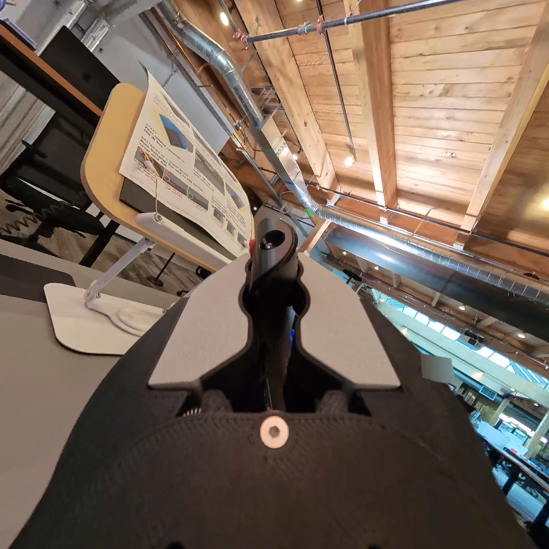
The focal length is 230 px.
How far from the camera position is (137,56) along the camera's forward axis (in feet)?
10.920

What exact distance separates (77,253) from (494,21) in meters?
4.173

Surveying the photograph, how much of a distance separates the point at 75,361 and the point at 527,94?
9.261ft

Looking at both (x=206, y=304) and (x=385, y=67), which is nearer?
(x=206, y=304)

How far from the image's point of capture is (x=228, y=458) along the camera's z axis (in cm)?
4.5

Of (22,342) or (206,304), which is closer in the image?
(206,304)

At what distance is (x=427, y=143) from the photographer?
2.885 m

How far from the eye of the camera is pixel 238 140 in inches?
187.31

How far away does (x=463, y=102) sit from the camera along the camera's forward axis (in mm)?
2266

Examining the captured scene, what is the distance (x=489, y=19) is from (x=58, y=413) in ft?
10.081

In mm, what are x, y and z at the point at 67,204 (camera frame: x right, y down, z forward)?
(-1545, -524, 1720)

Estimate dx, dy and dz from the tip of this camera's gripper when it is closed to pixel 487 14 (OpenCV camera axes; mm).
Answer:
(1561, -1902, 1549)

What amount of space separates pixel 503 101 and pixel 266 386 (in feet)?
10.754

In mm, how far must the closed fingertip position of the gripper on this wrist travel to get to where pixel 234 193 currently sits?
430

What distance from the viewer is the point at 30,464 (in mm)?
156

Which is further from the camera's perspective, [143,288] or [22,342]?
[143,288]

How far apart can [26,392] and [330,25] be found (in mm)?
2688

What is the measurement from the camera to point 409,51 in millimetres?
2163

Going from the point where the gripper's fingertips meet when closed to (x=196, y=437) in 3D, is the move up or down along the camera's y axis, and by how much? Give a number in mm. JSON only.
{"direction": "down", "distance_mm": 44}

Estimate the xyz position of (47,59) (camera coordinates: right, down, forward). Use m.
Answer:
(-1.088, -1.029, 1.104)

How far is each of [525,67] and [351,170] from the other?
2.778 m

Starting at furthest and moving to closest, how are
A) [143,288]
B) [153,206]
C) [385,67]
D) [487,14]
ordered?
[385,67]
[487,14]
[143,288]
[153,206]

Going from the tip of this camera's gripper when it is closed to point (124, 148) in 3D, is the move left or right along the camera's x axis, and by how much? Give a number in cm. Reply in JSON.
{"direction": "left", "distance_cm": 19.3}

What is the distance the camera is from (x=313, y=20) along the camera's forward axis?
2419mm

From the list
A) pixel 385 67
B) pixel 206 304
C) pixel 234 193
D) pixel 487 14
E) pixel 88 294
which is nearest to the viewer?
pixel 206 304

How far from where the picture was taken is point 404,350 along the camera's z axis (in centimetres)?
7.1

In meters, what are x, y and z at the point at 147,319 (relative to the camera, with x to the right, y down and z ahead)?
(-0.227, 0.081, 0.412)
